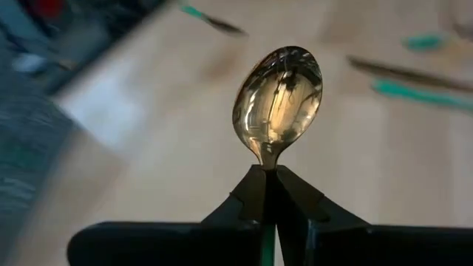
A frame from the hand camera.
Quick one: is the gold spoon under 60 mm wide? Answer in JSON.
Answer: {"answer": true}
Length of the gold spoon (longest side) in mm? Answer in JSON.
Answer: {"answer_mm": 50}
